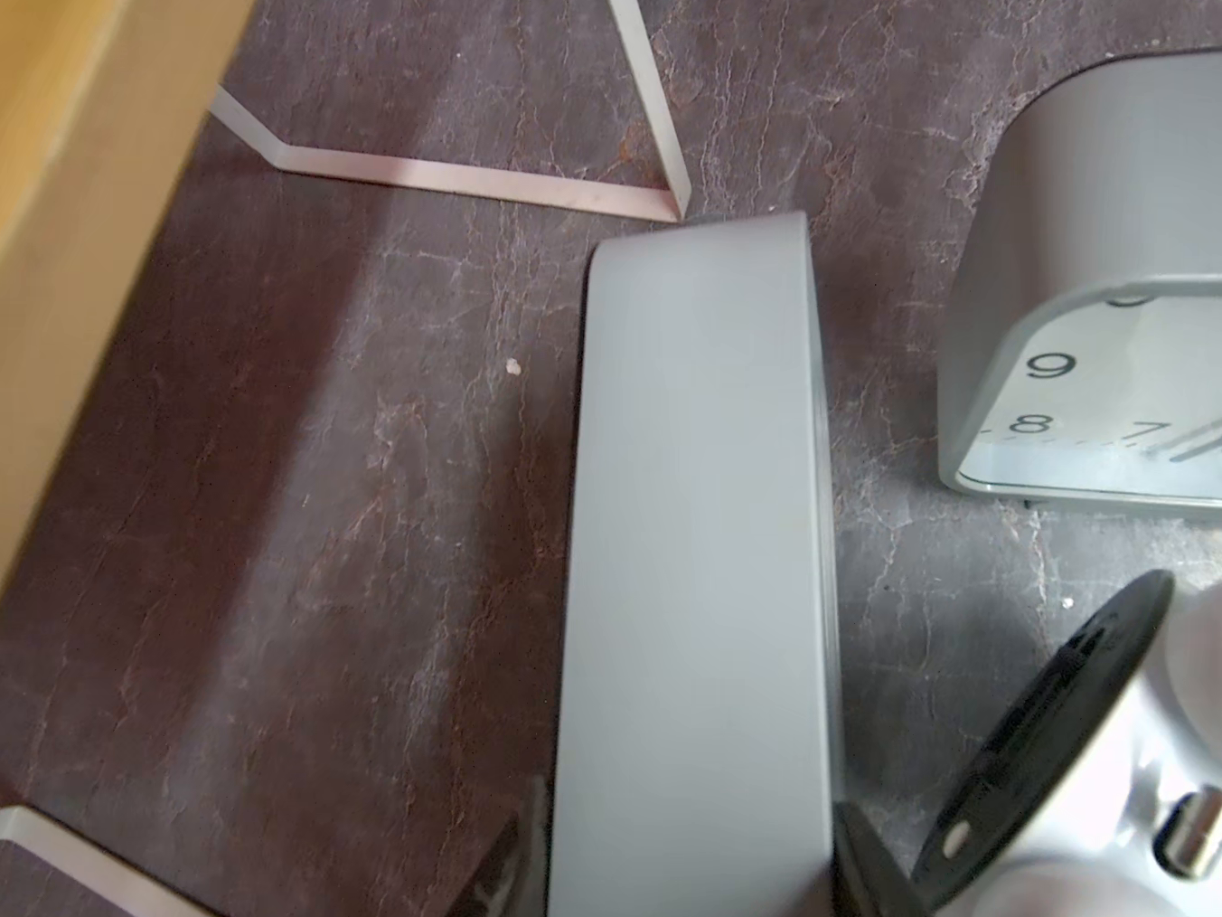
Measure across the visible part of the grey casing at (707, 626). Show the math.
True size ~ 4.1 cm
Endpoints: (566, 626), (834, 627)
Apparent size = sqrt((834 - 566)**2 + (627 - 626)**2) = 268 px
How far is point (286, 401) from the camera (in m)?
0.256
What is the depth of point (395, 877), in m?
0.203
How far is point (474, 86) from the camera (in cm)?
27.1
